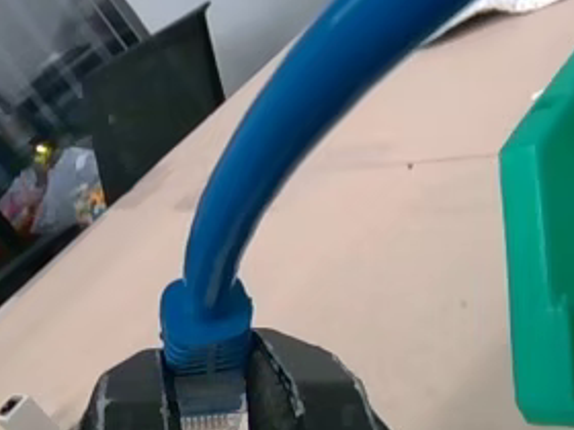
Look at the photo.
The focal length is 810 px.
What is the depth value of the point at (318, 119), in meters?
0.065 m
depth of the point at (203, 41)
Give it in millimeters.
948 mm
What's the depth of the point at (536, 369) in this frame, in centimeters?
17.4 cm
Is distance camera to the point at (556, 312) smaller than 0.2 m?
yep
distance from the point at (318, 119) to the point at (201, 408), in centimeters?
4.5 cm
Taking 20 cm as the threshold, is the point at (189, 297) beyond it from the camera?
nope
